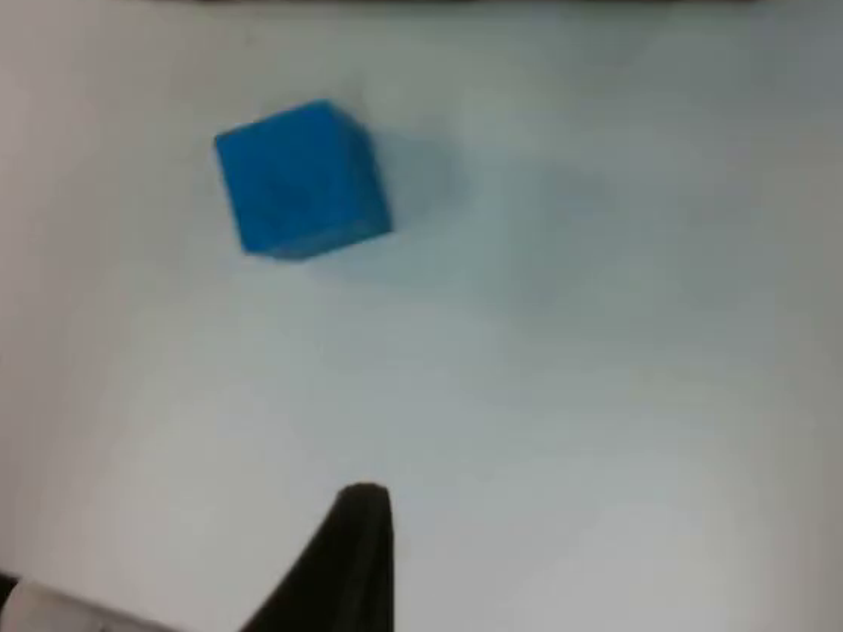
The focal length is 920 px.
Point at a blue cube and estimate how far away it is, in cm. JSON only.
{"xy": [299, 168], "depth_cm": 34.8}
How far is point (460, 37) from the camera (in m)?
0.385
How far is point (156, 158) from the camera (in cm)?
42.0
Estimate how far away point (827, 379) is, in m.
0.341
